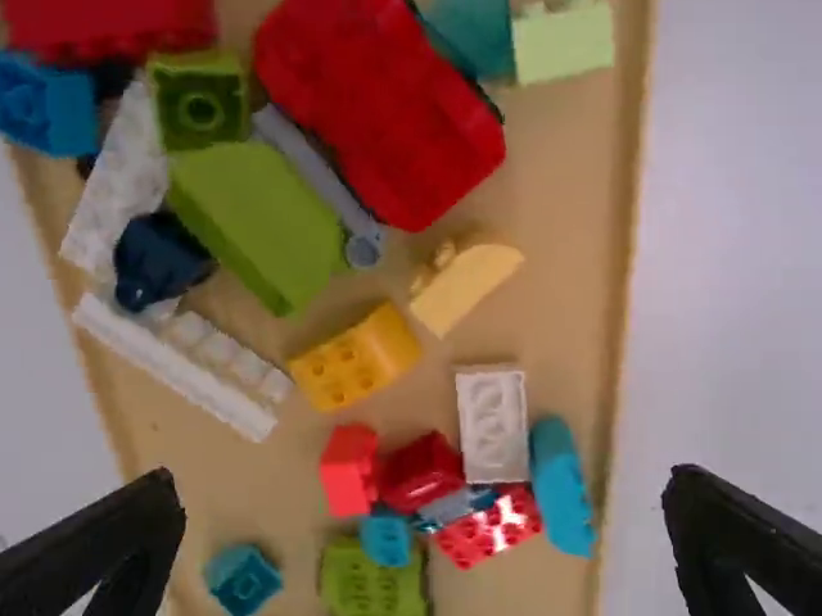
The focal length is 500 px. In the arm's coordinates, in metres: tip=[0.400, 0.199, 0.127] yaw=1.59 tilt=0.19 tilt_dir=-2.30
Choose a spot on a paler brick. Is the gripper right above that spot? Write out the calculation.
Paler brick: at (465, 284)
Where the gripper would land: (463, 307)
Gap right in the image ≈ 0.000 m
Gap up in the image ≈ 0.009 m
Image right, in the arm's axes = (cos(yaw), sin(yaw)) = (cos(1.59), sin(1.59)) = (-0.019, 1.000)
Image up, in the arm's axes = (-sin(yaw), cos(yaw)) = (-1.000, -0.019)
Move = gap right × image right + gap up × image up = 0.000 × (-0.019, 1.000) + 0.009 × (-1.000, -0.019) = (-0.009, 0.000) m
Target = tip + move = (0.400, 0.199) + (-0.009, 0.000) = (0.391, 0.199) m
Distance to move = √((-0.009)² + 0.000²) = 0.009 m
Lined up (within 0.02 m)? 0.009 < 0.02, so yes
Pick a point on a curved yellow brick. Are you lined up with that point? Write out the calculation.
Curved yellow brick: at (353, 359)
Where the gripper would land: (463, 307)
Gap right in the image ≈ -0.051 m
Gap up in the image ≈ -0.031 m
Image right, in the arm's axes = (cos(yaw), sin(yaw)) = (cos(1.59), sin(1.59)) = (-0.019, 1.000)
Image up, in the arm's axes = (-sin(yaw), cos(yaw)) = (-1.000, -0.019)
Move = gap right × image right + gap up × image up = -0.051 × (-0.019, 1.000) + (-0.031) × (-1.000, -0.019) = (0.032, -0.050) m
Target = tip + move = (0.400, 0.199) + (0.032, -0.050) = (0.432, 0.149) m
Distance to move = √(0.032² + (-0.050)²) = 0.059 m
Lined up (within 0.02 m)? 0.059 ≥ 0.02, so no
